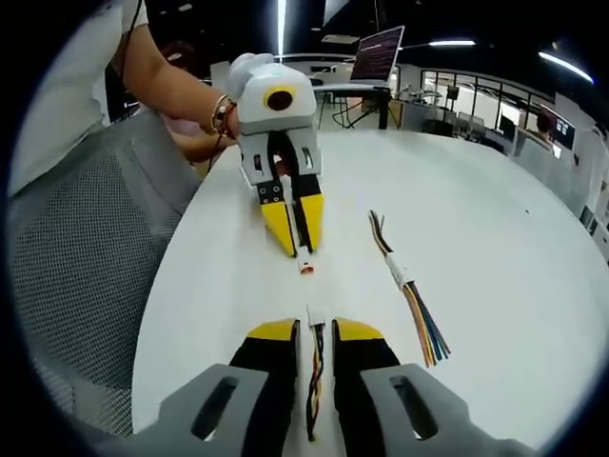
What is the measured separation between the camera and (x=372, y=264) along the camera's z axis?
0.164 metres

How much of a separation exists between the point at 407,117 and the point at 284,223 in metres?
5.250

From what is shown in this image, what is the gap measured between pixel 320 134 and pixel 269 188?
413mm

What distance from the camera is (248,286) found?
0.151 meters

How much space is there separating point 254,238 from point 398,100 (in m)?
5.387

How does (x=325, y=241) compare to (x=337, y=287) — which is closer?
(x=337, y=287)

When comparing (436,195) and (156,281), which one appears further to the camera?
(436,195)

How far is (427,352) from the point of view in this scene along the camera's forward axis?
0.328 feet

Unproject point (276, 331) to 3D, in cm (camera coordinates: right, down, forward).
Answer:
(-1.8, 5.2, 9.5)

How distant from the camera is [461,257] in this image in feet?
0.529

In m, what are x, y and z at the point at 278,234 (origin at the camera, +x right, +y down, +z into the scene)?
(-0.028, 0.002, 0.168)

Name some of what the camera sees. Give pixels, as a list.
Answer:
- twisted dark cable [315,376]

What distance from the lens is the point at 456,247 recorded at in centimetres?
17.3

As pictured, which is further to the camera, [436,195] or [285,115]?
[436,195]

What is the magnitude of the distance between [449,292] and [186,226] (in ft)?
0.944

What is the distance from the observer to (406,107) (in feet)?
12.373

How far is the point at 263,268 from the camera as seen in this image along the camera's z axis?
165 mm

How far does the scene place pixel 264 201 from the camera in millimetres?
168
